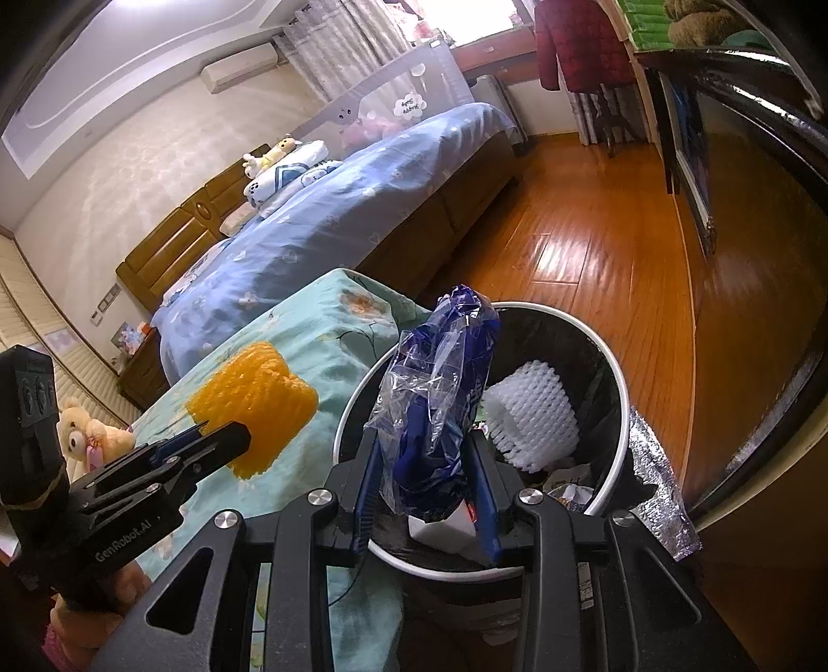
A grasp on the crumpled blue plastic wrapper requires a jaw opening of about 36 millimetres.
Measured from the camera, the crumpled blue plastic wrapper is 105 millimetres away.
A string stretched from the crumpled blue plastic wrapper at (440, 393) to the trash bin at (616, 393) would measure 115 millimetres.
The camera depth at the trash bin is 154 millimetres.
